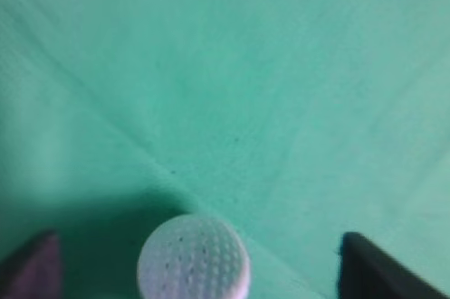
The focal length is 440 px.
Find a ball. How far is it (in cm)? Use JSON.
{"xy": [193, 262], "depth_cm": 15.3}
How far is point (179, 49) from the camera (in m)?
0.189
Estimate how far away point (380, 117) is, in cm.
19.1
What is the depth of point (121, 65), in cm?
18.9
